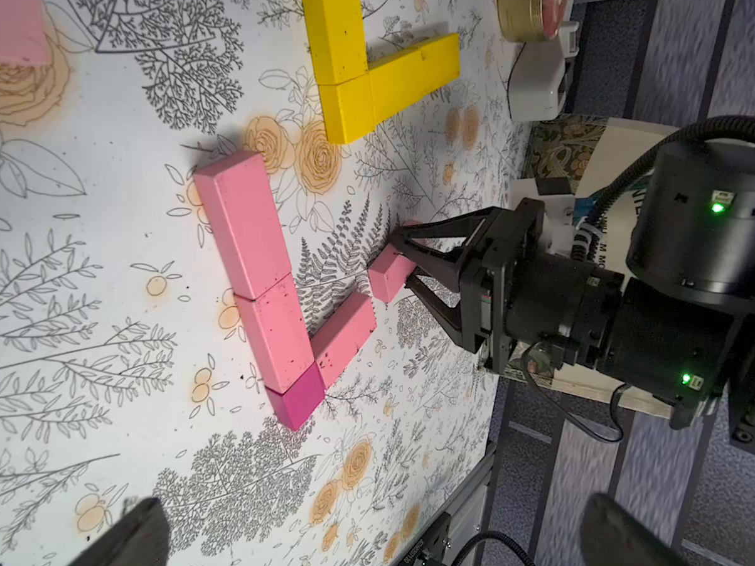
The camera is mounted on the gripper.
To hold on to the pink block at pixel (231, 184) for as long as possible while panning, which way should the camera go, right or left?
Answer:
left
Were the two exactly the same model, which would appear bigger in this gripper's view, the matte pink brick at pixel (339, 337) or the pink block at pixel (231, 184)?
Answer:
the pink block
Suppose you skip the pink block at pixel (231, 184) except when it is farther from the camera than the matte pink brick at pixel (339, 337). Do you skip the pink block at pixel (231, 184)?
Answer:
yes
